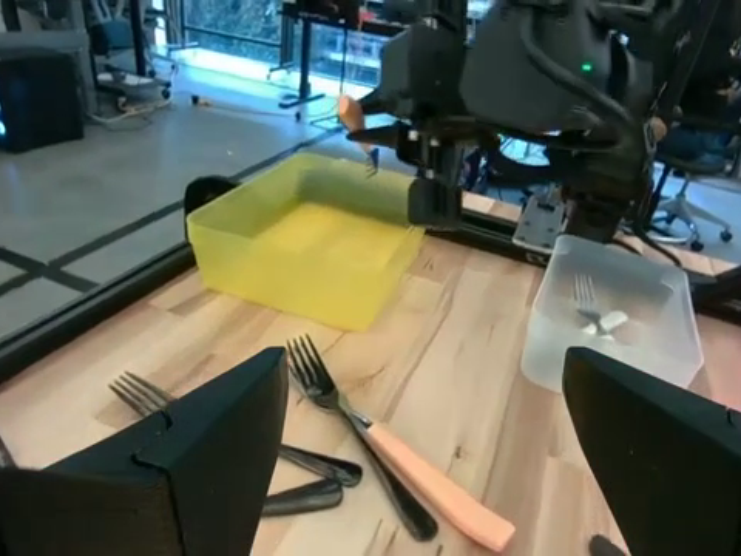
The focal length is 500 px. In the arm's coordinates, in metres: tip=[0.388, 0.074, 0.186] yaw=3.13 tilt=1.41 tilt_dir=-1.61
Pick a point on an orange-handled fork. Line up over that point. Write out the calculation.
Orange-handled fork: pixel (466, 515)
Spot straight below the gripper: below the image
Gap right in the image ≈ 0.066 m
Gap up in the image ≈ 0.100 m
Image right, in the arm's axes = (cos(yaw), sin(yaw)) = (cos(3.13), sin(3.13)) = (-1.000, 0.012)
Image up, in the arm's axes = (-sin(yaw), cos(yaw)) = (-0.012, -1.000)
Move = gap right × image right + gap up × image up = 0.066 × (-1.000, 0.012) + 0.100 × (-0.012, -1.000) = (-0.067, -0.099) m
Target = tip + move = (0.388, 0.074) + (-0.067, -0.099) = (0.321, -0.025) m
Distance to move = √((-0.067)² + (-0.099)²) = 0.120 m
Already lined up (within 0.02 m)? 0.120 ≥ 0.02, so no
